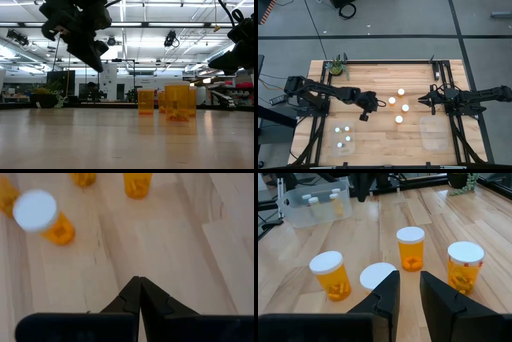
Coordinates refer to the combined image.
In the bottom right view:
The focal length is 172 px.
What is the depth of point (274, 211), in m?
0.668
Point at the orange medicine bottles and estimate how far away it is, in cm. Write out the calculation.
Location: (411, 249)
Edge pixels: (410, 226), (410, 271)
Size in pixels = 271 − 226 = 45 px
Physical size ≈ 7.7 cm
Distance from the camera = focal length × physical size / size in pixels = 172 × 7.7 / 45 = 29.4 cm
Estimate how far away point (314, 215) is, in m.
0.495
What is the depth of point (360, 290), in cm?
27.4
